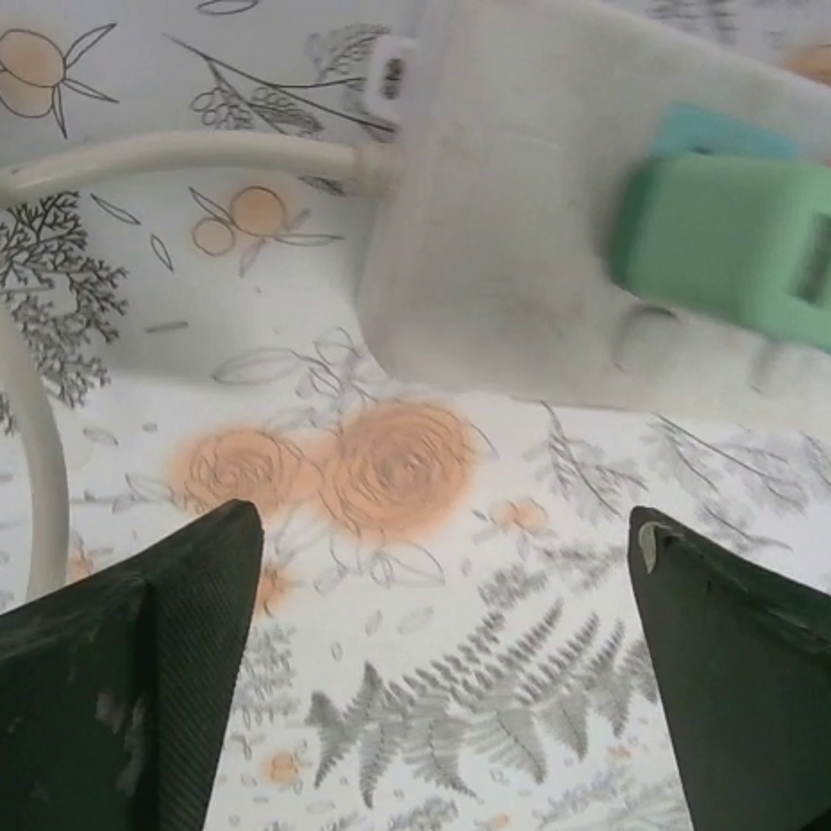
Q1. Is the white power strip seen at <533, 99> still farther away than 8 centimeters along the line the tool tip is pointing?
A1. no

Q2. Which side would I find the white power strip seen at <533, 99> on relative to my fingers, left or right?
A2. Right, no doubt.

